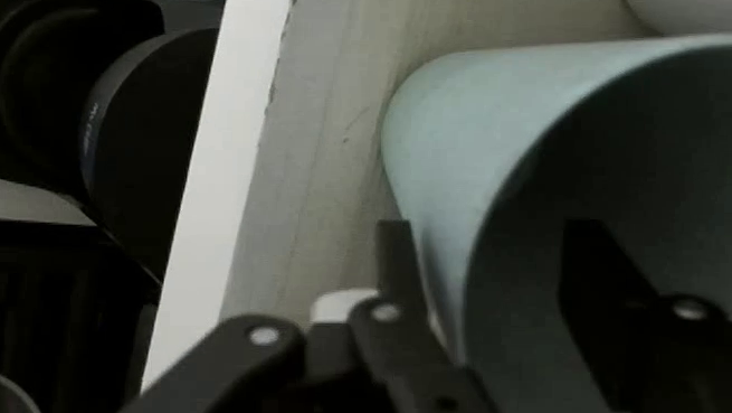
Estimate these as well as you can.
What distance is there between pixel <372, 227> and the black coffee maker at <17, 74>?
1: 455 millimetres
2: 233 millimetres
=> 1: 455 millimetres
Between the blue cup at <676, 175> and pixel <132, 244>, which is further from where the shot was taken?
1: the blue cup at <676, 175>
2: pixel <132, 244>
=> 2: pixel <132, 244>
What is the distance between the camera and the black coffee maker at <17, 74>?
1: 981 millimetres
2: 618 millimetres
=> 2: 618 millimetres
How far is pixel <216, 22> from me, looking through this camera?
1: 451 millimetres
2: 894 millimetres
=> 1: 451 millimetres
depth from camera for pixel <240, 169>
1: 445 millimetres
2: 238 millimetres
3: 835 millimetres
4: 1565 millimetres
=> 2: 238 millimetres
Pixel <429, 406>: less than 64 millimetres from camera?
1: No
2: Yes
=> 1: No
